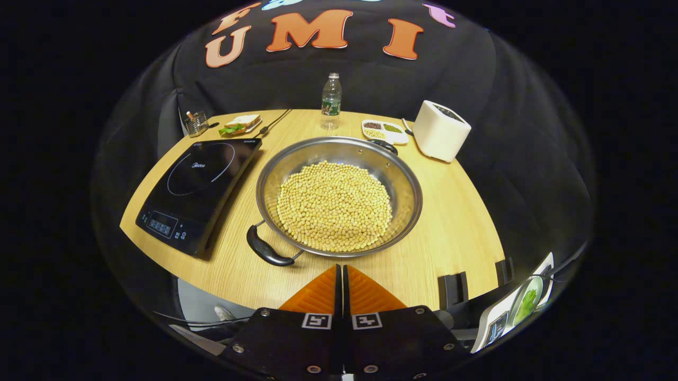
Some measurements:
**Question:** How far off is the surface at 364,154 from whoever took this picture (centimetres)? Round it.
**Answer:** 34 centimetres, roughly.

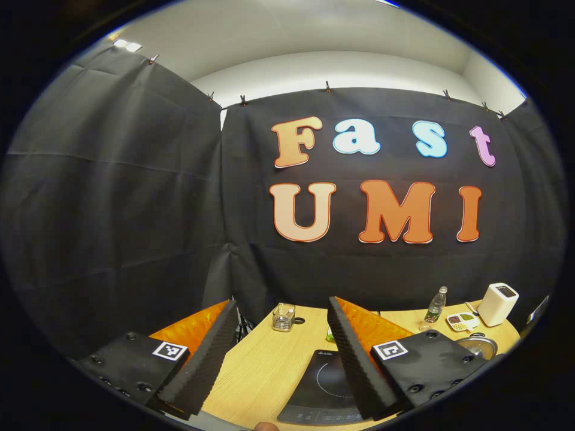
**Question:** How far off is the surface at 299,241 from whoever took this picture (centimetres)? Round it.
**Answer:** 87 centimetres, roughly.

